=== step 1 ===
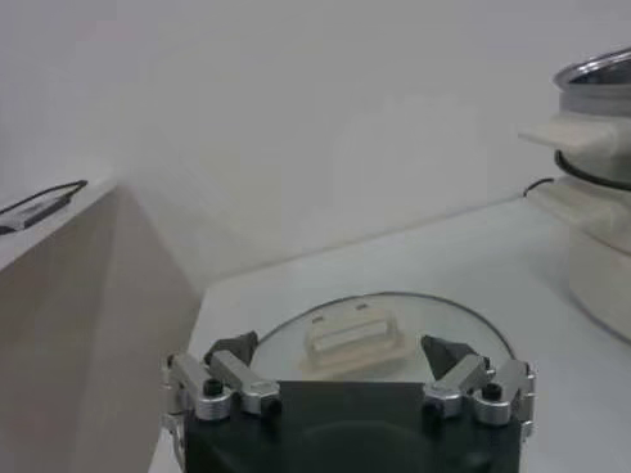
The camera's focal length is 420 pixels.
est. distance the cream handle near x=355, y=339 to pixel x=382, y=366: 1.7 inches.
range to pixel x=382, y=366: 16.0 inches.
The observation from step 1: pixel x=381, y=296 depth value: 20.7 inches.
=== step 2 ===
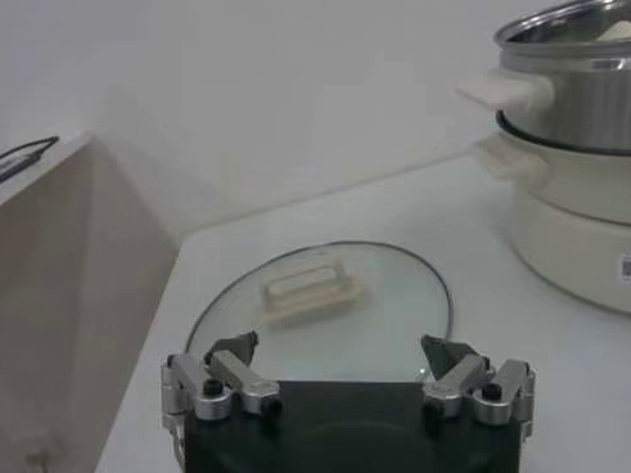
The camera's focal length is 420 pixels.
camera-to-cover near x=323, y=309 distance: 18.1 inches.
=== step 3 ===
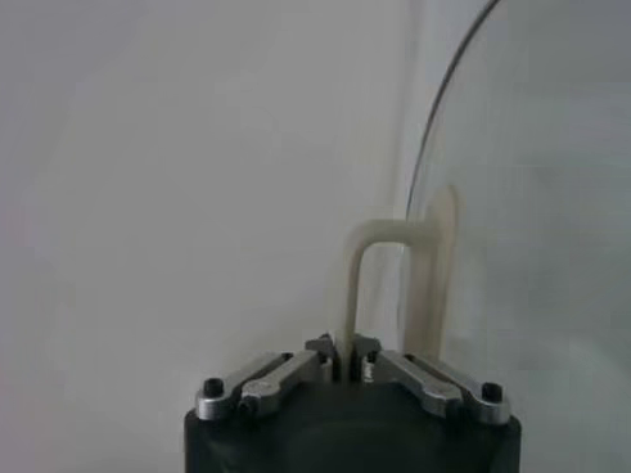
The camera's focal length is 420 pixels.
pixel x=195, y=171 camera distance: 19.4 inches.
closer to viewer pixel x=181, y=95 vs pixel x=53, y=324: Pixel x=181, y=95.
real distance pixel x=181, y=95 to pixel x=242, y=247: 7.4 inches.
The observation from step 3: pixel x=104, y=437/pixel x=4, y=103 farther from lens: Pixel x=104, y=437.
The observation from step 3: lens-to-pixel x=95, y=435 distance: 23.0 inches.
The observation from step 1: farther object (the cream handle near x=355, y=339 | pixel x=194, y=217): Pixel x=194, y=217.
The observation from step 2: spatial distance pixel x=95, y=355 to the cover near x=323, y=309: 24.1 inches.
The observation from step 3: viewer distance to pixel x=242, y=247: 20.7 inches.
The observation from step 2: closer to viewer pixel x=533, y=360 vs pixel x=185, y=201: Pixel x=533, y=360.
